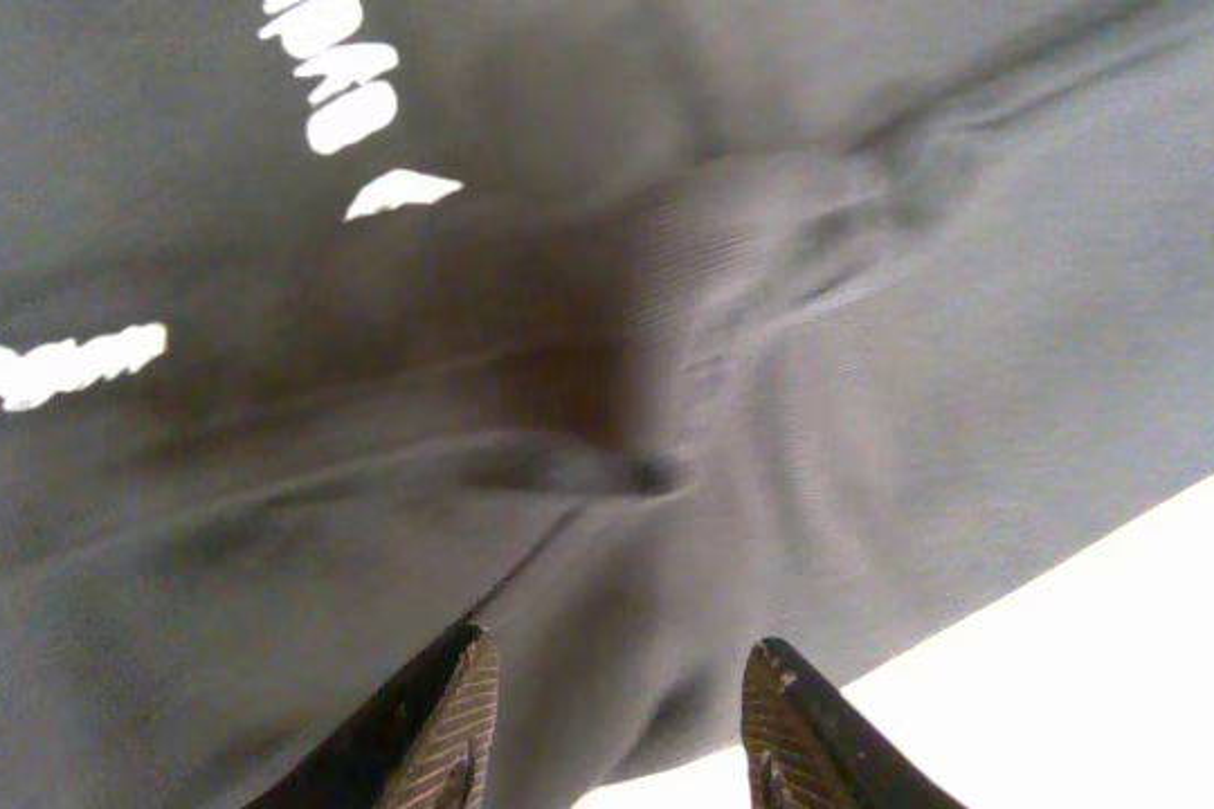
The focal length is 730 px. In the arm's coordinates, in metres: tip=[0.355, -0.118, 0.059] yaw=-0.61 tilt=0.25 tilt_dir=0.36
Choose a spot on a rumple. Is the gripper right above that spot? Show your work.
Rumple: at (668, 428)
Spot straight below the gripper: (578, 484)
Error right in the image ≈ 0.019 m
Error up in the image ≈ 0.012 m
Image right, in the arm's axes = (cos(yaw), sin(yaw)) = (cos(-0.61), sin(-0.61)) = (0.820, -0.573)
Image up, in the arm's axes = (-sin(yaw), cos(yaw)) = (0.573, 0.820)
Move = error right × image right + error up × image up = 0.019 × (0.820, -0.573) + 0.012 × (0.573, 0.820) = (0.022, -0.001) m
Target = tip + move = (0.355, -0.118) + (0.022, -0.001) = (0.377, -0.119) m
Distance to move = √(0.022² + (-0.001)²) = 0.022 m
Lined up (within 0.02 m)? 0.022 ≥ 0.02, so no
